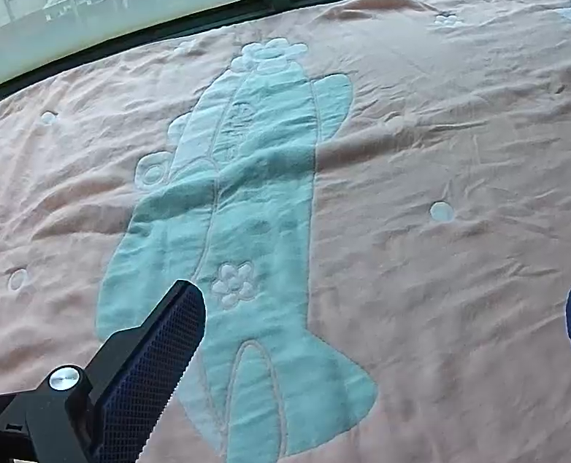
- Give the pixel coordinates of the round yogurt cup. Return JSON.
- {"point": null}
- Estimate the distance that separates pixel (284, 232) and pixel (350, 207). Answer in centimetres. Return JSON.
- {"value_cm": 5.7}
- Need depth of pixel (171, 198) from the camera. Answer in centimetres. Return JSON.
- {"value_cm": 40.0}
